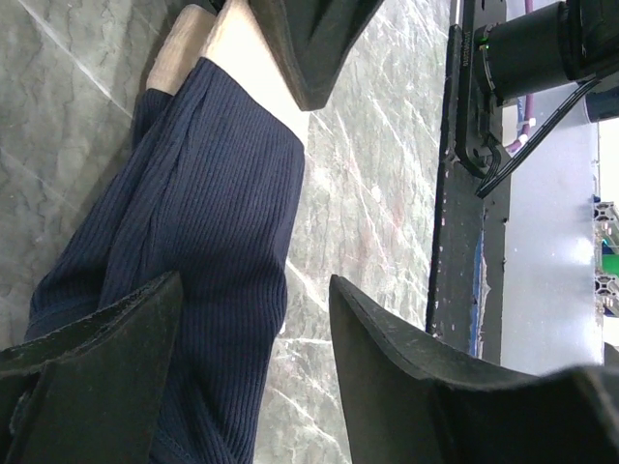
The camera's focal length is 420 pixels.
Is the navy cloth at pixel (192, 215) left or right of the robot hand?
left
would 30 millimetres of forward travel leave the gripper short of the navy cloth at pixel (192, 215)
no
